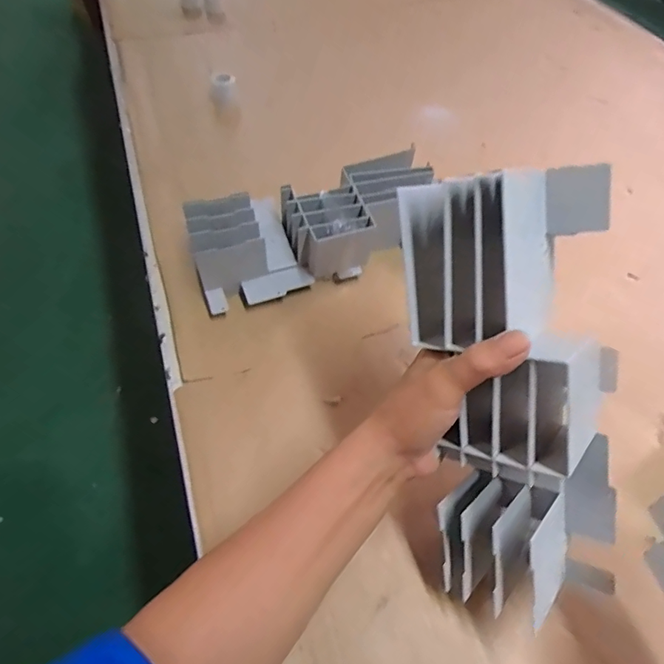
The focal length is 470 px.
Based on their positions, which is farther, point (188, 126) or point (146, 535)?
point (146, 535)

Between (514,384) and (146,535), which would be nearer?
(514,384)

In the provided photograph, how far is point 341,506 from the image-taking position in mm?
336

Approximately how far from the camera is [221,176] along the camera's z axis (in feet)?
2.562

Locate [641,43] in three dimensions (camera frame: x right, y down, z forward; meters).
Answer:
(0.656, -0.610, 0.996)

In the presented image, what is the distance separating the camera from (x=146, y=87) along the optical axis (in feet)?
2.820

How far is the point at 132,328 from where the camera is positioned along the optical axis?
4.377 ft

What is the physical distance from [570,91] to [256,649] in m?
1.061

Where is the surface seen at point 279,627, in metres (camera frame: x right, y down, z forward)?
(-0.037, 0.206, 0.327)

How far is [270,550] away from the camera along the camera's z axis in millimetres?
331

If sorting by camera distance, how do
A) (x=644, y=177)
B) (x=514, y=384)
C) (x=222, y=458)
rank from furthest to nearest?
(x=644, y=177)
(x=222, y=458)
(x=514, y=384)

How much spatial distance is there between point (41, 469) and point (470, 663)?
4.010 feet

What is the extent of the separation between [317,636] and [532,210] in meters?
0.369

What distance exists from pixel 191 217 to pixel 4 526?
1.074m

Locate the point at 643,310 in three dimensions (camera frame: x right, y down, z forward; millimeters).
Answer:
(399, -27, 602)

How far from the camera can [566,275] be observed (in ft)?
2.055

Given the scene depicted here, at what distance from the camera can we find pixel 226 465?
1.533 feet

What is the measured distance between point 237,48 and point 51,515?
3.980 ft

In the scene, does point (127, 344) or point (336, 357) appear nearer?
point (336, 357)

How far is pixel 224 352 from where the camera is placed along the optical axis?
1.806 feet

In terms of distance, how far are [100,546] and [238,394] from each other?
94.8 cm

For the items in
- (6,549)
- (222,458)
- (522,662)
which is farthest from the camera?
(6,549)

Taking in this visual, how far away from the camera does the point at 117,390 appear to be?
4.297 feet
